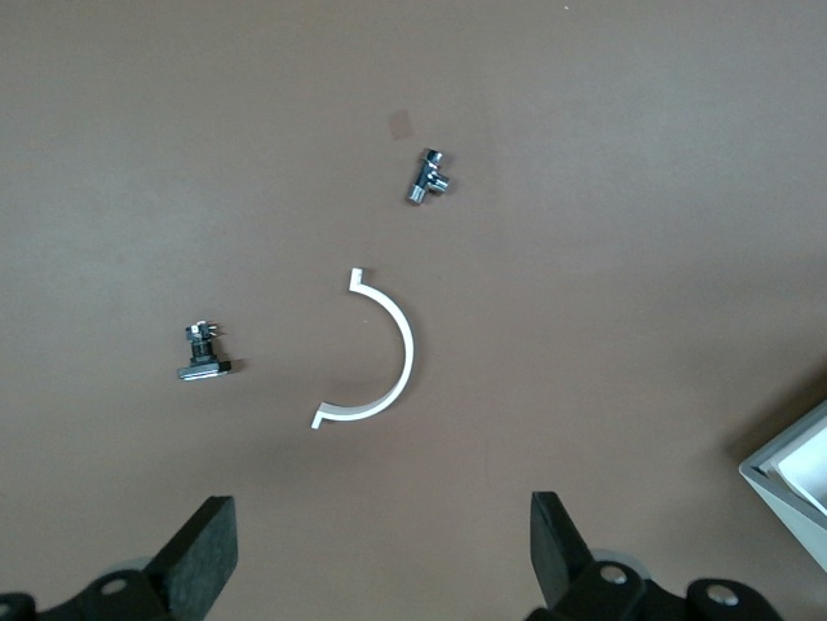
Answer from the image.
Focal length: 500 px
| forward reach from the fingertips to the white curved strip | 417 mm. |
| fingertip plane to the small metal fitting at pixel <429, 180> | 400 mm. |
| L/R offset from the fingertips to the small metal fitting at pixel <429, 180> | 23 mm right. |
| the small metal fitting at pixel <429, 180> vertical displacement from gripper boresight, wrist camera | 176 mm up. |
| the white curved strip L/R of the jaws | Left. |
